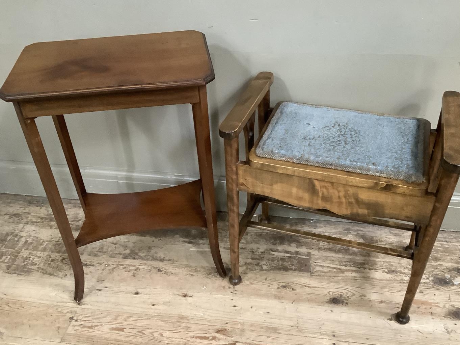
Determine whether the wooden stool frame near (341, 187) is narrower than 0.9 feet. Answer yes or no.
No
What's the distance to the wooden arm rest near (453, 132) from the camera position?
Approximately 4.8 feet
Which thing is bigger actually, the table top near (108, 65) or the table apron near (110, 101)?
The table top
